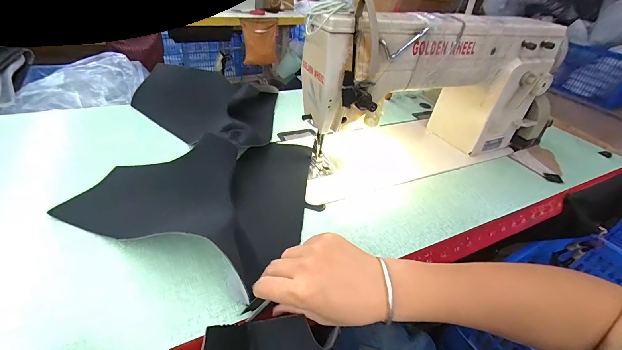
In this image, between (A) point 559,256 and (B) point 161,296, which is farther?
(A) point 559,256

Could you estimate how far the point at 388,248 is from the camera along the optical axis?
0.372m

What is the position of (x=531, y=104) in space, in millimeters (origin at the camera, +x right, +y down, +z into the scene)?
(405, -130, 545)

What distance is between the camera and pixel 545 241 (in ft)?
2.101

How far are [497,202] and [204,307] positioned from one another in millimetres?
443

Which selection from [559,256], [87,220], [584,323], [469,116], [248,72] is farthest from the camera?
[248,72]

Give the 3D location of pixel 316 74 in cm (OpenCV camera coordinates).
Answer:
(0.7, -13.2, 39.1)

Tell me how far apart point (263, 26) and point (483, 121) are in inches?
43.17

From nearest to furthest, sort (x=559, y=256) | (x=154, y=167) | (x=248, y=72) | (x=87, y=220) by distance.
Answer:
(x=87, y=220) → (x=154, y=167) → (x=559, y=256) → (x=248, y=72)

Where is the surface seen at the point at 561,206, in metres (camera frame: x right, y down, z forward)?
(0.414, 0.053, 0.490)

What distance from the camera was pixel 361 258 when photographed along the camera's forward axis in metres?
0.262

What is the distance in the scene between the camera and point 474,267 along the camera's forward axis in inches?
10.83

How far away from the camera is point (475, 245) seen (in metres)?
0.422

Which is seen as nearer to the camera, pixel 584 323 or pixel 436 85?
pixel 584 323

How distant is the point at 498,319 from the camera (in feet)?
0.844

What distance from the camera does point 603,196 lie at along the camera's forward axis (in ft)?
1.821

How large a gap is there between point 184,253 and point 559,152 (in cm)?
81.2

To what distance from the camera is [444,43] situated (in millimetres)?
404

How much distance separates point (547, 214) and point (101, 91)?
3.991 feet

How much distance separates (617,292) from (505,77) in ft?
1.106

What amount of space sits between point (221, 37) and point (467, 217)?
1.422 m

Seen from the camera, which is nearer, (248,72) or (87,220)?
(87,220)

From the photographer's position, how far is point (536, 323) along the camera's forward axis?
0.829 feet
